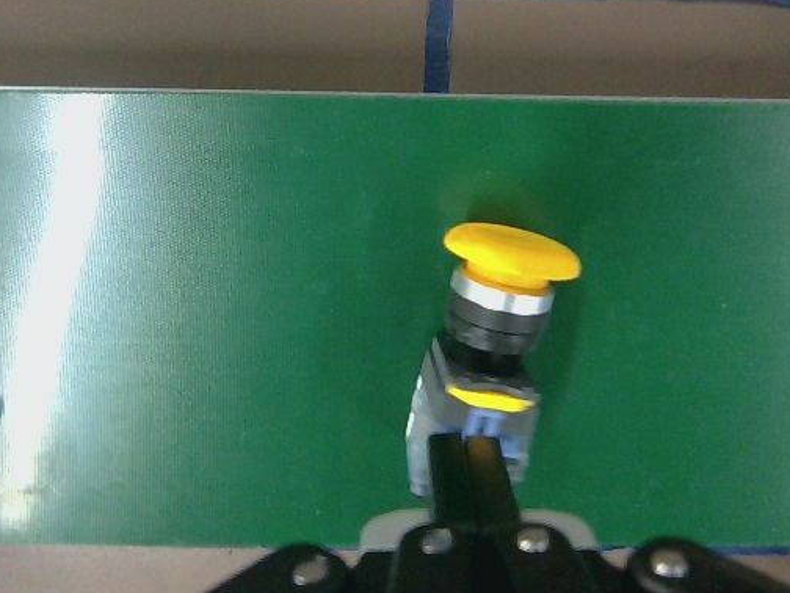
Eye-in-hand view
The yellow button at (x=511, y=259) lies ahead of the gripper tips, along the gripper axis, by 5.5 cm.
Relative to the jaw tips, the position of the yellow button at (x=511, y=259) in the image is higher.
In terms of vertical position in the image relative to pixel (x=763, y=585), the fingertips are further up.
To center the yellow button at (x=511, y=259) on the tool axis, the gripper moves 1.8 cm to the right and 4.1 cm up.
